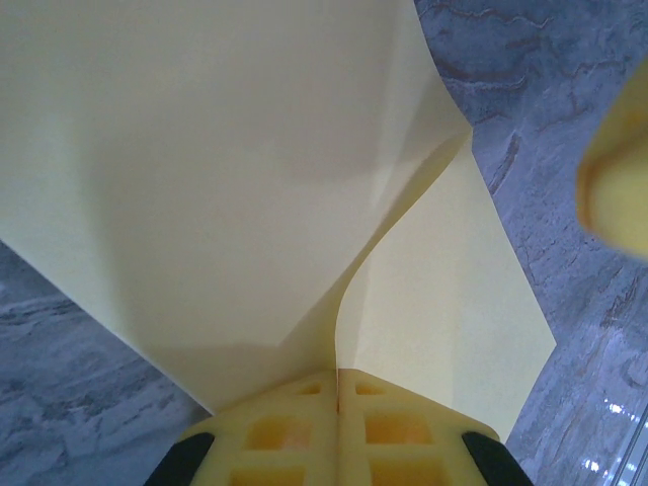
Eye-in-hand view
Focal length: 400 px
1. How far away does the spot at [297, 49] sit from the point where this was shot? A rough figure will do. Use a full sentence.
The spot at [297, 49] has a depth from the camera of 0.08 metres.
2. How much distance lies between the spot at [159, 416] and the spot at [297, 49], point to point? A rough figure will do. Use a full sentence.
The distance from the spot at [159, 416] to the spot at [297, 49] is 0.08 metres.
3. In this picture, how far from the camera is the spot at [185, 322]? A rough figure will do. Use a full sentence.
The distance from the camera to the spot at [185, 322] is 0.07 metres.
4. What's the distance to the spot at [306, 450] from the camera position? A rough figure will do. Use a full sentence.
The picture puts the spot at [306, 450] at a depth of 0.06 metres.
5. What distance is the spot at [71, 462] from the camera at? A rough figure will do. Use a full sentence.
The distance between the lens and the spot at [71, 462] is 0.06 metres.
